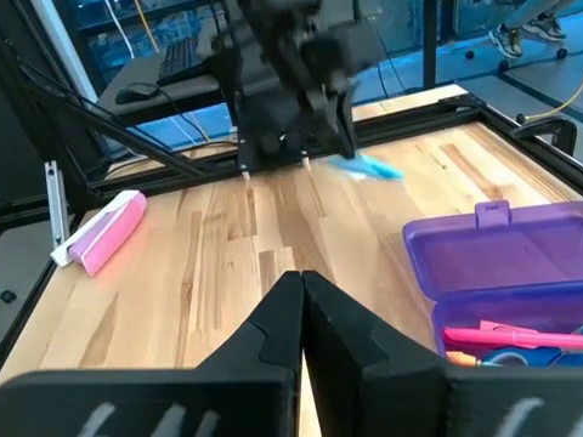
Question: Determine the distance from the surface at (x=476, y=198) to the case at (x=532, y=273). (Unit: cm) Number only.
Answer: 14.3

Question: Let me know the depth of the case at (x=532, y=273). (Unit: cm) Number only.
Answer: 41.4

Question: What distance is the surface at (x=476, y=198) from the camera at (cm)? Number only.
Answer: 53.1

